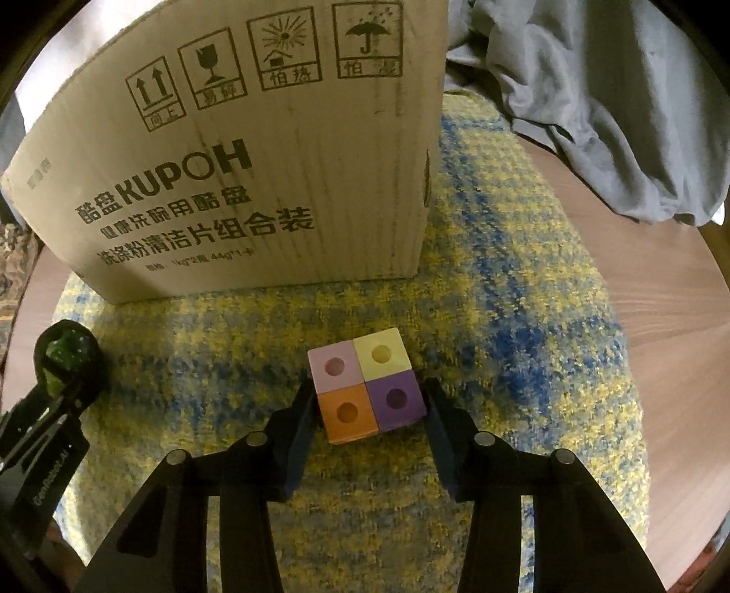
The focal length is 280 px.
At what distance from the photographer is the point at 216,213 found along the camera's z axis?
9.7cm

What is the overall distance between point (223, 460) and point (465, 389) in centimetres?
10.6

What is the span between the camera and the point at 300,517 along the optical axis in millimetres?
99

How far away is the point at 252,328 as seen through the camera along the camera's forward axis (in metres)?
0.14

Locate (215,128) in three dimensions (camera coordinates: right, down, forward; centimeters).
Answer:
(-4.7, -5.7, 6.3)

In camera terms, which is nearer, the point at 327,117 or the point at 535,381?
the point at 327,117

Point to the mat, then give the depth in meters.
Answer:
(525, 319), 0.139 meters

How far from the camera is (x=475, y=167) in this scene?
20.7 centimetres

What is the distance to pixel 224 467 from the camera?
61mm

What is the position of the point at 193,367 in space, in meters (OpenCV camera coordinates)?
(-0.099, 0.030, 0.134)

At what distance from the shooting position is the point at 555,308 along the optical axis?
0.14 m

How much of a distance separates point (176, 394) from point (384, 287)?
0.437 ft

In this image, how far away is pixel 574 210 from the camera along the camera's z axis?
0.20 m

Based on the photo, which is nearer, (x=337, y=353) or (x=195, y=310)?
(x=337, y=353)

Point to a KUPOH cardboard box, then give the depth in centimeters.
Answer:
[256, 169], 8.1 centimeters

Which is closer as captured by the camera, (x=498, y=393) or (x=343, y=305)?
(x=498, y=393)

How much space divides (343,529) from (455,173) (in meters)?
0.25

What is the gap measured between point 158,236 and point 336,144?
0.306 feet

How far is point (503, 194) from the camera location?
190 mm
